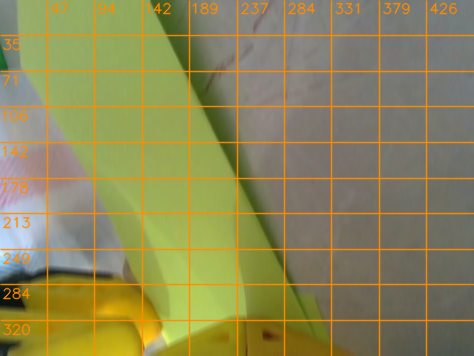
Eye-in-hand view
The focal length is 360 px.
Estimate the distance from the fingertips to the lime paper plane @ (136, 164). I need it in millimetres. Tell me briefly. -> About 58 millimeters.
